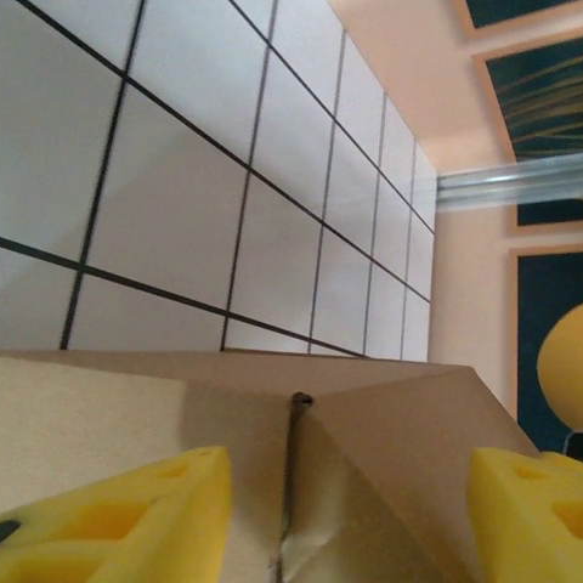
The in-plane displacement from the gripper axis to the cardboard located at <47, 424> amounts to 8.8 centimeters to the left and 2.6 centimeters down.
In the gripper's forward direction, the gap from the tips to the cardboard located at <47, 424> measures 4.1 centimeters.
